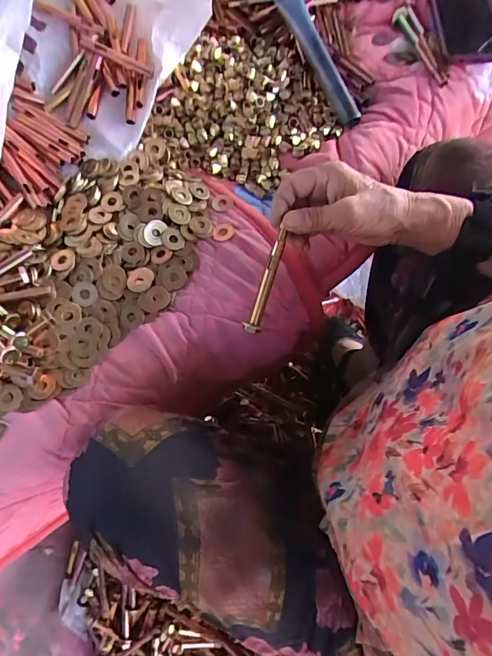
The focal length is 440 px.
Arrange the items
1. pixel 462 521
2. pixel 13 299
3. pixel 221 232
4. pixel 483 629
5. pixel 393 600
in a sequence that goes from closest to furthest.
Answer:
pixel 483 629
pixel 462 521
pixel 393 600
pixel 13 299
pixel 221 232

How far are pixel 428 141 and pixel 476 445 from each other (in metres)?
0.454

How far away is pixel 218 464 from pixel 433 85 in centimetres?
52.2

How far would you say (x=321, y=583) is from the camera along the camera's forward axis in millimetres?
375

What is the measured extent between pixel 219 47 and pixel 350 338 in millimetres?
506

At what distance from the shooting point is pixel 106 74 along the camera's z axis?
0.515 m

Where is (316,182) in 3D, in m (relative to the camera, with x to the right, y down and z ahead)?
(0.063, -0.131, 0.395)

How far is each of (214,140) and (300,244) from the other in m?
0.207

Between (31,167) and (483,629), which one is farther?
(31,167)

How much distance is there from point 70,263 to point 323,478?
0.324 m

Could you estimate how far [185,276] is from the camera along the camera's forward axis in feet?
1.538

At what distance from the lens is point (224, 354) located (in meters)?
0.484

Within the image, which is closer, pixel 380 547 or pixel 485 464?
pixel 485 464

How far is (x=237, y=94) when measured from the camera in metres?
0.534

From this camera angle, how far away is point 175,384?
46.3cm

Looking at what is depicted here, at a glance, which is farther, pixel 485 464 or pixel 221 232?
pixel 221 232

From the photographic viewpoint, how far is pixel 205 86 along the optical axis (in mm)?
530

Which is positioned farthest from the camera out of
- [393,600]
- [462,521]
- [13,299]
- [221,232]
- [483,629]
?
[221,232]

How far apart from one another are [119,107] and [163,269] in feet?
0.699

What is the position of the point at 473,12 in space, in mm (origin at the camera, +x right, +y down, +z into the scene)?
(330, -459, 639)

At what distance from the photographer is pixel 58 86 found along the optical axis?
52.1cm

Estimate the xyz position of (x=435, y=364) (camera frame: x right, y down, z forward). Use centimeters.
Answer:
(14.0, 2.7, 32.5)

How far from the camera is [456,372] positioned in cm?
29.8
